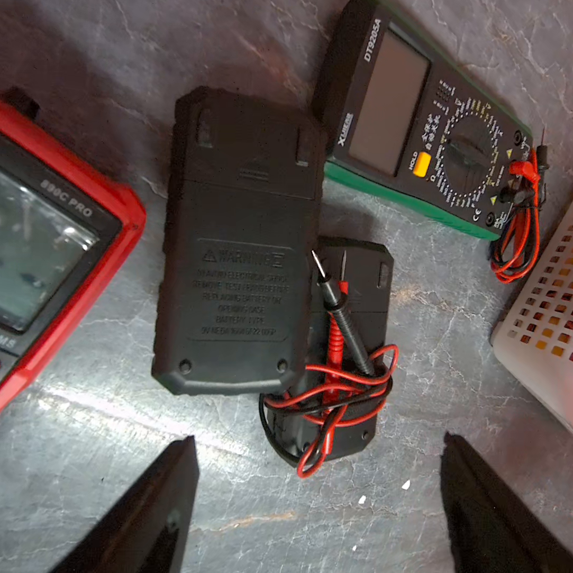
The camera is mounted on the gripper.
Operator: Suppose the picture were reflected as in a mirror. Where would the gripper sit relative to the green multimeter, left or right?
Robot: right
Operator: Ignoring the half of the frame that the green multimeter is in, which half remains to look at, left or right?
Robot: left
